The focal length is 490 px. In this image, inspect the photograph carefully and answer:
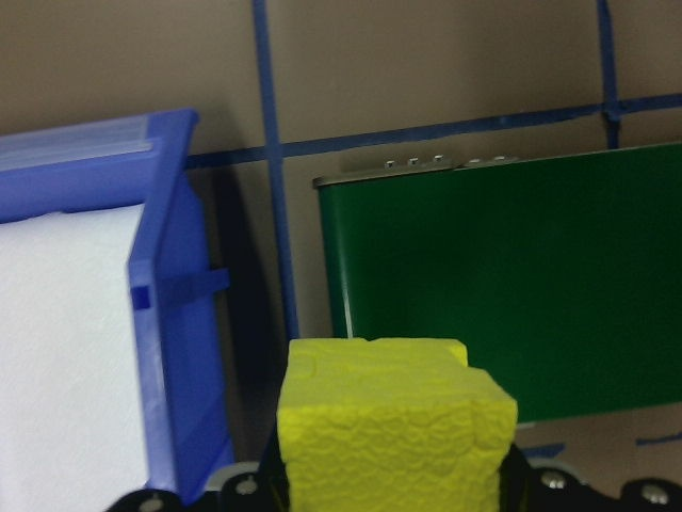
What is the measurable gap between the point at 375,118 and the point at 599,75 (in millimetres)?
166

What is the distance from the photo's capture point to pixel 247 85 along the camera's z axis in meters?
0.356

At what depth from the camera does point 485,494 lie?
0.117 meters

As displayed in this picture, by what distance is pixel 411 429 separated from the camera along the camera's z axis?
0.386ft

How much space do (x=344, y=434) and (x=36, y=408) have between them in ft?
0.891

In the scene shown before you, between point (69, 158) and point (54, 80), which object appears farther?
point (54, 80)

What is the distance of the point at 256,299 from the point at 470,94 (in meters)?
0.213

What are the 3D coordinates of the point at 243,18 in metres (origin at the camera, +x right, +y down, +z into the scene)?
(-0.073, -0.171, 0.355)

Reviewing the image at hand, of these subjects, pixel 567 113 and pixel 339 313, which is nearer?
pixel 339 313

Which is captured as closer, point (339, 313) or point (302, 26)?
point (339, 313)

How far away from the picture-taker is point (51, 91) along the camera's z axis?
35.3 centimetres

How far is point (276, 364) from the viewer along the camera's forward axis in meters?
0.347

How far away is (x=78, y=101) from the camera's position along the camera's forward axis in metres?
0.353

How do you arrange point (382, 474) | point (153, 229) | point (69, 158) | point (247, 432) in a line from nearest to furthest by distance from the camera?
point (382, 474)
point (153, 229)
point (69, 158)
point (247, 432)

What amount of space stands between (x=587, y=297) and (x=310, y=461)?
21.4cm

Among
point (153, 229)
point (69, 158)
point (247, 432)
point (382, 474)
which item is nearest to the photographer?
point (382, 474)

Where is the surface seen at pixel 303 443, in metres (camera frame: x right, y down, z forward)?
(-0.010, 0.044, 0.117)

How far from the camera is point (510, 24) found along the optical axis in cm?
35.6

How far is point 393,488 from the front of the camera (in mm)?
119

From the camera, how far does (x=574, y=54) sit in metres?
0.357

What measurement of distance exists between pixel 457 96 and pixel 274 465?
30.8 centimetres

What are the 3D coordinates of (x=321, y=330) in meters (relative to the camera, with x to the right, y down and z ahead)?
(-0.017, 0.052, 0.346)

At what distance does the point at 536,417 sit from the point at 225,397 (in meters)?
0.205
